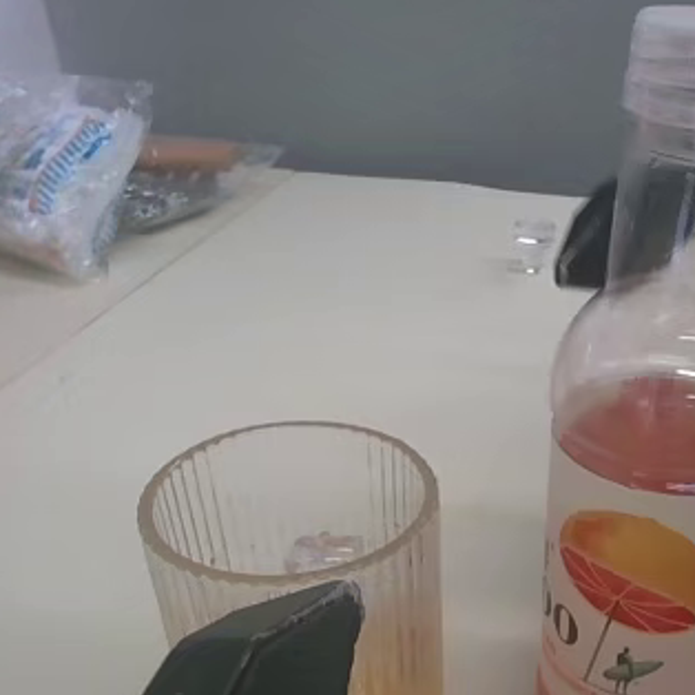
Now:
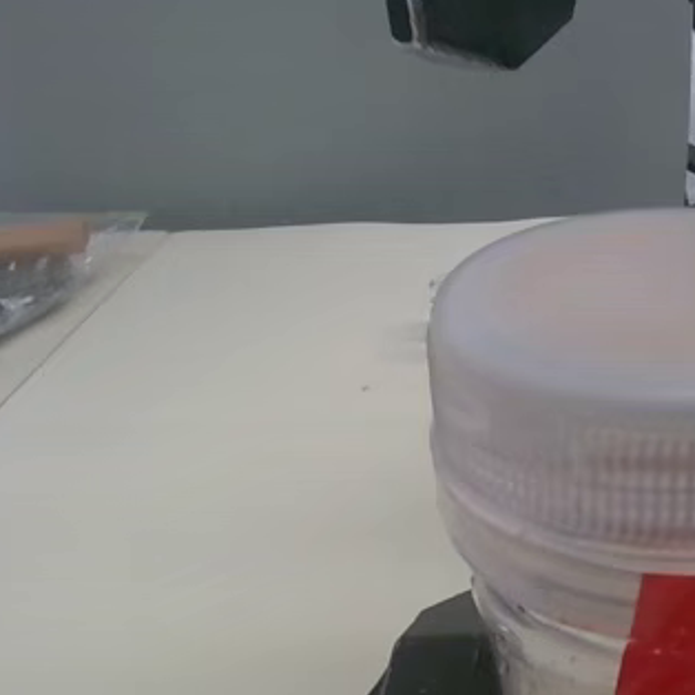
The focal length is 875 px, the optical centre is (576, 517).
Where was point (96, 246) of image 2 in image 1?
[237, 171]
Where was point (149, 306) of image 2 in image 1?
[279, 220]
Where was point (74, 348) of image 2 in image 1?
[218, 240]
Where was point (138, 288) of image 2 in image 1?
[270, 206]
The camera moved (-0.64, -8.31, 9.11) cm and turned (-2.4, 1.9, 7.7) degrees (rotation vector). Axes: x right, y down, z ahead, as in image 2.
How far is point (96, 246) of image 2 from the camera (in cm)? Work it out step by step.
In image 1: (237, 171)
Lens distortion: too large to triangulate
Estimated depth ~ 60.9 cm
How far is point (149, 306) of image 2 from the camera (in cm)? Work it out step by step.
In image 1: (279, 220)
Lens distortion: small
With the camera's turn undone = (279, 220) rotated by (2.4, -1.9, -7.7) degrees = (201, 220)
Disparity in y = 220 - 306 = -86 px
Pixels from centre = 220 - 517 = -297 px
Depth = (focal length * move down - pixels from centre * move ahead) / disparity = (875 * (-8.31) - (-297) * 9.11) / (-86) = (-7271.25 - (-2705.67)) / (-86) = -4565.58 / (-86) = 53.1 cm
